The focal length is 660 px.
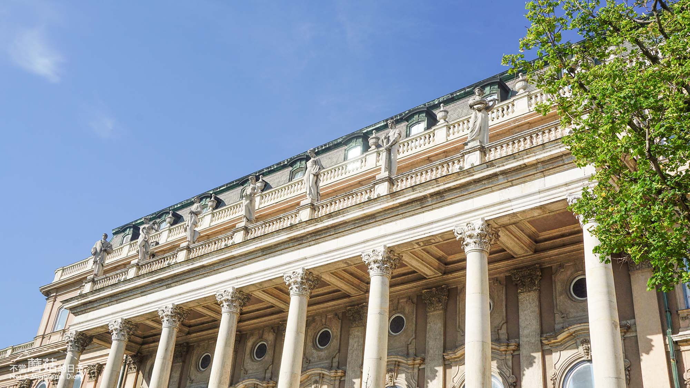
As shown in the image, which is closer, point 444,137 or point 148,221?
point 444,137

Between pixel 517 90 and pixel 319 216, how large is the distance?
10973 millimetres

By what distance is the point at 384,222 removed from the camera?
26.0m

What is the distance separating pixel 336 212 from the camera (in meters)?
27.4

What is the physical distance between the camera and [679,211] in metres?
15.6

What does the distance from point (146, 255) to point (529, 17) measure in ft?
85.8

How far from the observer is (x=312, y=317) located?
108 feet

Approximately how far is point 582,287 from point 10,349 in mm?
43618

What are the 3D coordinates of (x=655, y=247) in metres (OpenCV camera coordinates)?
(7.37, 1.26, 15.59)

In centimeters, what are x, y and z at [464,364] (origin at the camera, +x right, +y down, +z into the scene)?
(465, 661, 2552)

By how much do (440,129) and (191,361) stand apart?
19.2 meters

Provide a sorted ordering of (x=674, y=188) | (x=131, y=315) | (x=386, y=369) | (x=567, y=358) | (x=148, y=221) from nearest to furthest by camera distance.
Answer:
(x=674, y=188)
(x=567, y=358)
(x=386, y=369)
(x=131, y=315)
(x=148, y=221)

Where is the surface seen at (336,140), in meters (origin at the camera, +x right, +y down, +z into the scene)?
(-0.55, -3.34, 41.03)

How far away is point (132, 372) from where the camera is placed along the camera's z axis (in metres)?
39.4

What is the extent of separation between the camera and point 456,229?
77.9 ft

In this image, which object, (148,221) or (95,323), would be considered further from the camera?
(148,221)

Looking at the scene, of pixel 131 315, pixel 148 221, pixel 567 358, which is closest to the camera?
pixel 567 358

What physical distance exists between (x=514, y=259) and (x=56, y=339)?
34.0m

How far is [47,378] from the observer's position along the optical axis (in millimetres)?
44656

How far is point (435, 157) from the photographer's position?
30594 mm

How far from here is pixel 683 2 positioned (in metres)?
16.2

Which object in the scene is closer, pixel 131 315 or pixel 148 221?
pixel 131 315

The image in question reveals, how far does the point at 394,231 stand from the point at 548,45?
382 inches
